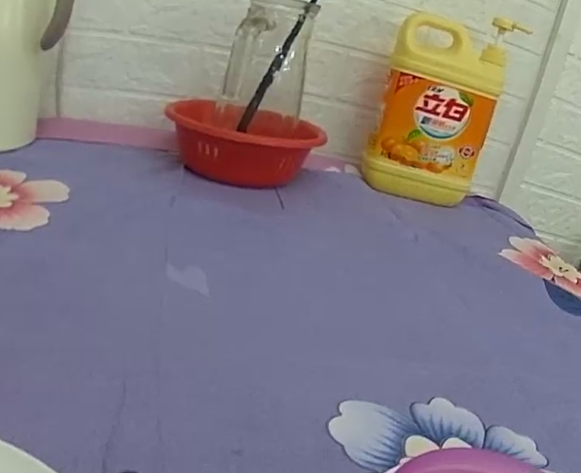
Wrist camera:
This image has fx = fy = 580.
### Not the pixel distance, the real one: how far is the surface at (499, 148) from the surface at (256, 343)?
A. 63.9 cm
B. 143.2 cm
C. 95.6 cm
A.

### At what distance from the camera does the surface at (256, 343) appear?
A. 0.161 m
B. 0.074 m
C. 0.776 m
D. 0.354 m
D.

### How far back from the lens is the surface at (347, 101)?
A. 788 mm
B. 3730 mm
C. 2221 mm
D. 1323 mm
A.

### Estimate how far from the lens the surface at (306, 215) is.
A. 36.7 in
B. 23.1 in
B.

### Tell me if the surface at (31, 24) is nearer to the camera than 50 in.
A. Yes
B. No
A.

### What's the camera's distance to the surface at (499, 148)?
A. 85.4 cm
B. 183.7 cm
A.

